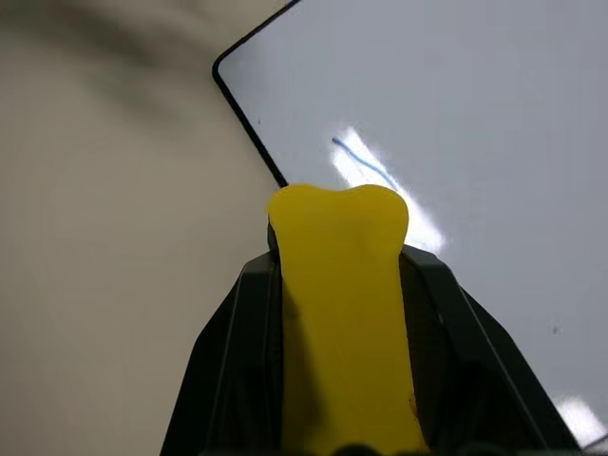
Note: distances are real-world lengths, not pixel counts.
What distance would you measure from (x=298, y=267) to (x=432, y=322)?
32 mm

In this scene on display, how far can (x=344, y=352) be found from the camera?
83 mm

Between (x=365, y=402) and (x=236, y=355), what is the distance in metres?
0.034

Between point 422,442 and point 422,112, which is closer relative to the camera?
point 422,442

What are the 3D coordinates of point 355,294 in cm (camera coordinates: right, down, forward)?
(1.3, 1.5, 8.6)

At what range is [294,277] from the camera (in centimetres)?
8.7

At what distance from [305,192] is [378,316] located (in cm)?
3.7

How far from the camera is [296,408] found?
7.8cm

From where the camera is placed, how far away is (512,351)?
64mm

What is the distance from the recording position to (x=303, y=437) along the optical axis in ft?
0.251

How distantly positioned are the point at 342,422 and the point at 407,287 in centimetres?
3.2

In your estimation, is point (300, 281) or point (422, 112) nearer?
point (300, 281)

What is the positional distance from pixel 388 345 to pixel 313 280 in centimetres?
2.2

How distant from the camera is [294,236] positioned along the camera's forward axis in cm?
9.3

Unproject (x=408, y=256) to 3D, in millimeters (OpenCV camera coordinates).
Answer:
(26, 7, 91)

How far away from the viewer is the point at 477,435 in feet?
0.204

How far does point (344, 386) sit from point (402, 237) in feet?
0.130

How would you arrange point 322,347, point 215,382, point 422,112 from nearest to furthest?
1. point 215,382
2. point 322,347
3. point 422,112

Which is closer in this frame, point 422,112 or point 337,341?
point 337,341

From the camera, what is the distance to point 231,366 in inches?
2.41

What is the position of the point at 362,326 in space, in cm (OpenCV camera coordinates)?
(1.4, 2.2, 8.4)

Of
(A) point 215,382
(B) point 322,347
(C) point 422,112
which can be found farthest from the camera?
(C) point 422,112

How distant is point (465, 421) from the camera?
0.209 ft
